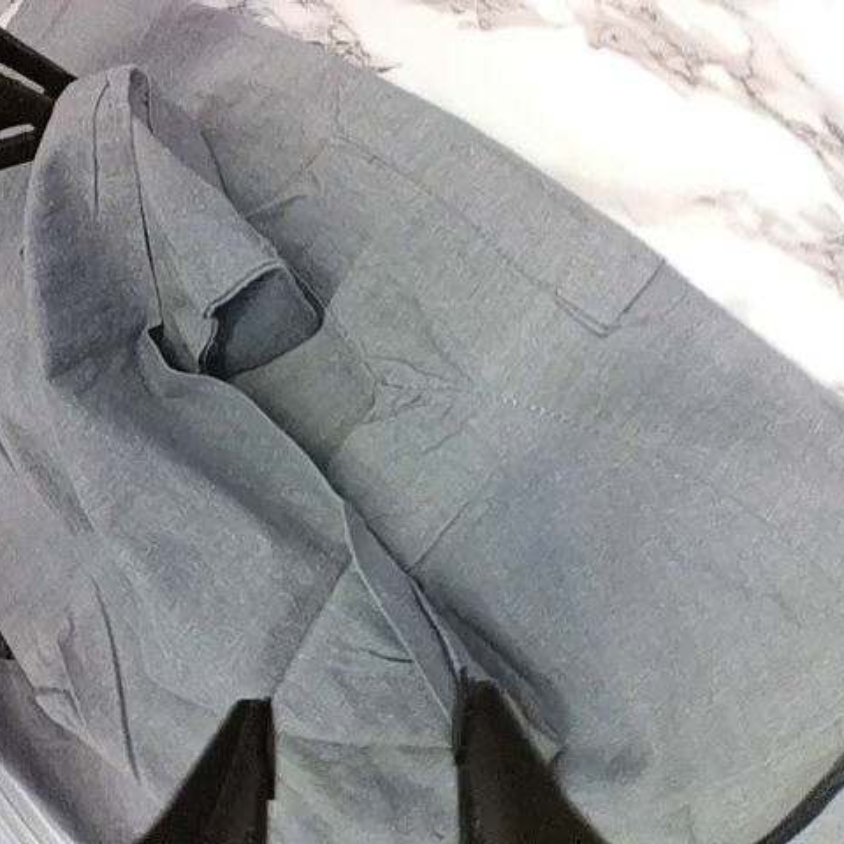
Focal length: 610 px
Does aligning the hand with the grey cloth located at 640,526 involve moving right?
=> Yep.
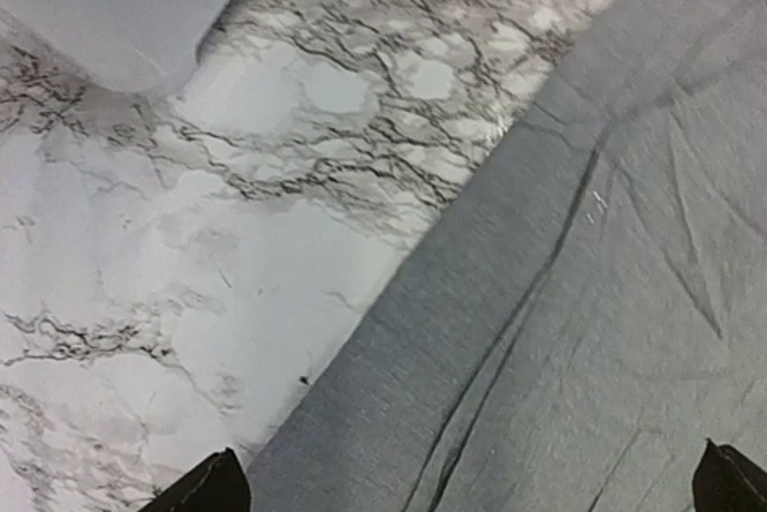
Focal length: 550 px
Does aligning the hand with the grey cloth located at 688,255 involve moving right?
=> Yep.
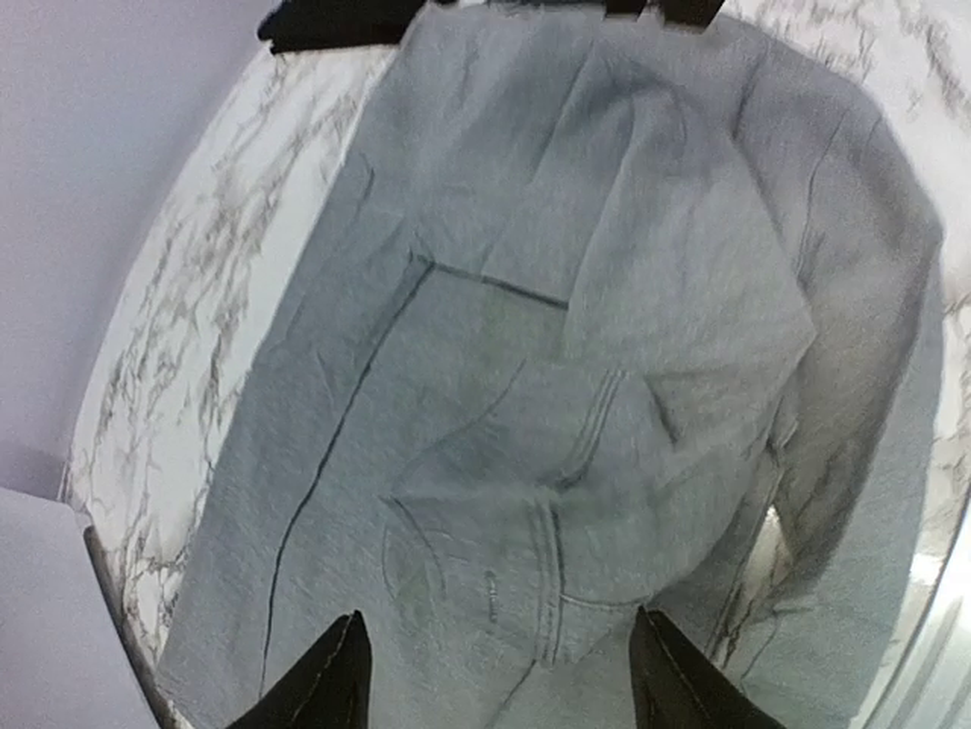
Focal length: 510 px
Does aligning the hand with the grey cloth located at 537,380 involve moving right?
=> Yep.
